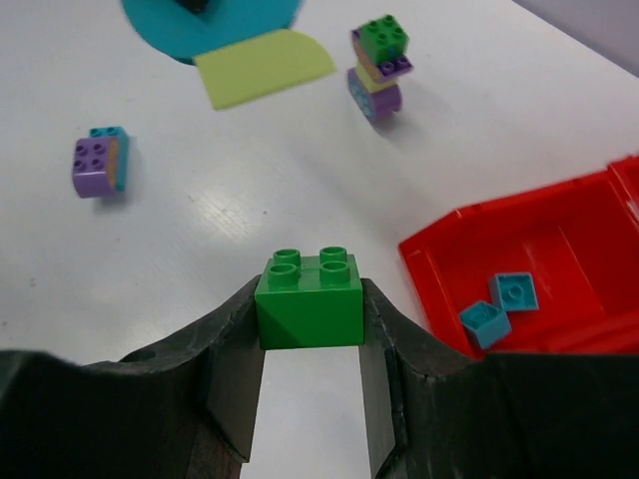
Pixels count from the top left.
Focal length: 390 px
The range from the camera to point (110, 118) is 41.9 centimeters.
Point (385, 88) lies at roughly 38.7 centimeters from the camera.
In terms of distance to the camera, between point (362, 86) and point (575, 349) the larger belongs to point (362, 86).
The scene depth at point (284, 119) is 42.0 centimeters.
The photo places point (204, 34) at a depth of 13.2 centimeters.
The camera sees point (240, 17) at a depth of 13.3 centimeters.
